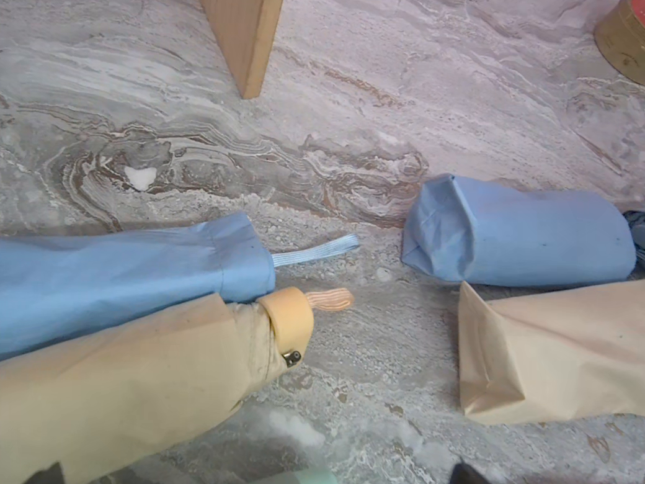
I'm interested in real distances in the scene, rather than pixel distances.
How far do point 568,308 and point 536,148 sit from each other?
16.8 cm

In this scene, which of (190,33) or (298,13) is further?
(298,13)

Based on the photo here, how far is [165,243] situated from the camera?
205mm

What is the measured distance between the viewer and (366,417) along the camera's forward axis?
0.827 ft

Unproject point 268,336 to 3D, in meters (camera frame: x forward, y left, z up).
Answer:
(0.201, 0.028, -0.043)

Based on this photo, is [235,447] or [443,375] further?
[443,375]

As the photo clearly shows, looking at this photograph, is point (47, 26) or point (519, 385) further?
point (47, 26)

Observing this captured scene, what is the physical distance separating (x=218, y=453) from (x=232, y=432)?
1.2cm

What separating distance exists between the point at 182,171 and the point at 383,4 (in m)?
0.28

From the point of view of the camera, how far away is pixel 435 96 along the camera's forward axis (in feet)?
1.30

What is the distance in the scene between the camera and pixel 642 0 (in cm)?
49.5

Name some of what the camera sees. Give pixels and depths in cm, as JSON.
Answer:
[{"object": "sleeved beige umbrella", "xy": [49, 419], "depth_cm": 14.7}, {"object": "empty blue sleeve", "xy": [515, 245], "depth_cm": 28.2}, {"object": "sleeved blue umbrella", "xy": [84, 298], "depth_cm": 17.4}]

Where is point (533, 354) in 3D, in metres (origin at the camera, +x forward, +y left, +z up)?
(0.252, -0.113, -0.059)

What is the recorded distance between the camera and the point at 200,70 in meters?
0.32

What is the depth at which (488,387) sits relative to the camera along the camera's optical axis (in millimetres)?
260

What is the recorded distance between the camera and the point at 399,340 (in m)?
0.28

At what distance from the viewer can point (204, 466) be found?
211 mm

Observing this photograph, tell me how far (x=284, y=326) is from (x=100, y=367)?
85mm
